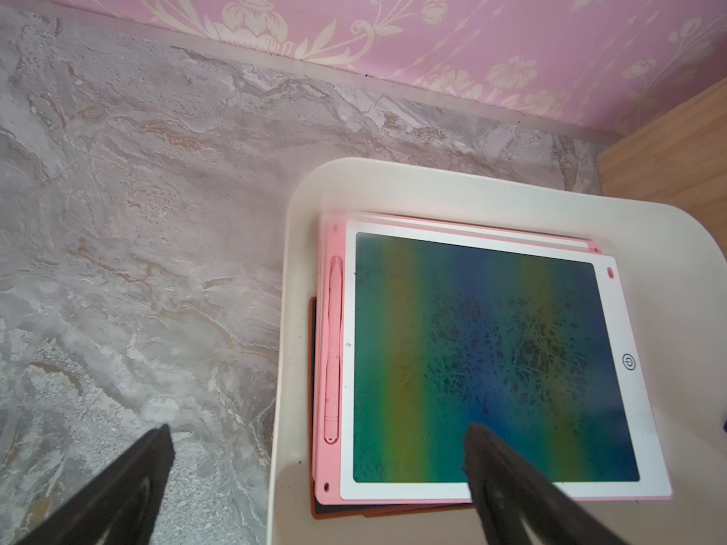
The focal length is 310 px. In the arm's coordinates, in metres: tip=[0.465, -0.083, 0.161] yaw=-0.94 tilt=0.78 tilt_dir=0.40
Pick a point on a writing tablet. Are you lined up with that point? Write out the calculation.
Writing tablet: pixel (489, 359)
Where the gripper would land if lowered vertically: (275, 394)
Error right in the picture ≈ 0.176 m
Error up in the picture ≈ 0.024 m
Picture right, in the arm's axes = (cos(yaw), sin(yaw)) = (cos(-0.94), sin(-0.94)) = (0.590, -0.808)
Picture up, in the arm's axes = (-sin(yaw), cos(yaw)) = (0.808, 0.590)
Move = error right * picture right + error up * picture up = 0.176 * (0.590, -0.808) + 0.024 * (0.808, 0.590) = (0.123, -0.128) m
Target = tip + move = (0.465, -0.083) + (0.123, -0.128) = (0.588, -0.211) m
Distance to move = sqrt(0.123^2 + (-0.128)^2) = 0.178 m
Lined up (within 0.02 m)? 0.178 >= 0.02, so no
